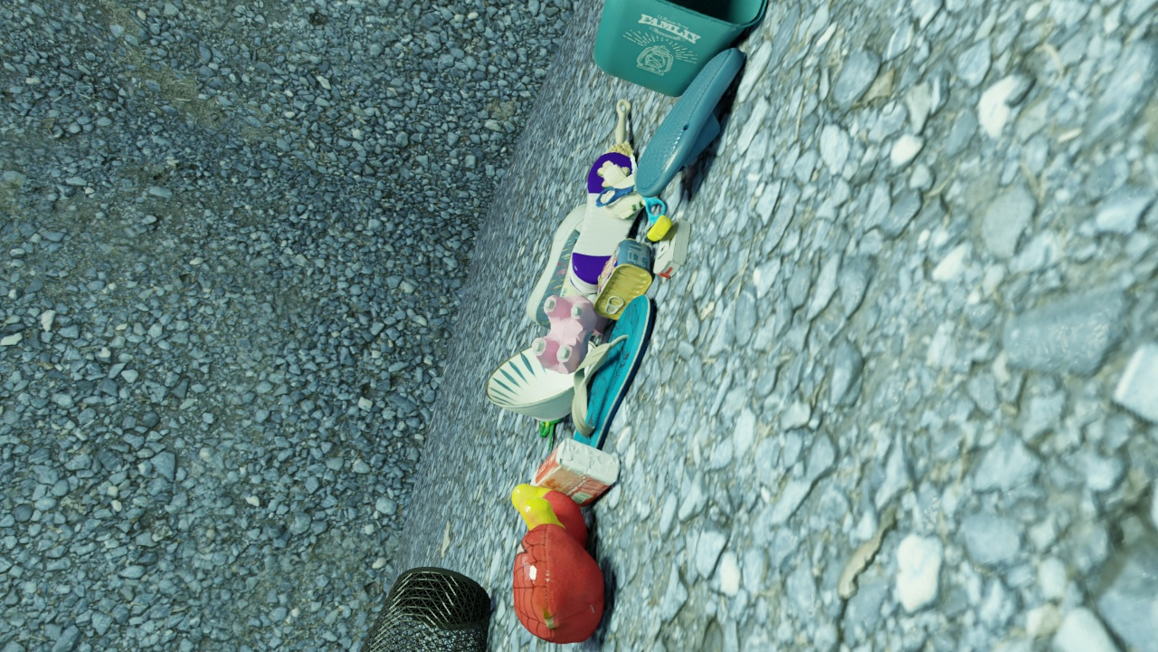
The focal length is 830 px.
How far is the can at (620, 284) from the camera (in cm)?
112.0
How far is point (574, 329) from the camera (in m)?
1.13
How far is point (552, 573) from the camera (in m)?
0.87
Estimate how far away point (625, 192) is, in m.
1.18
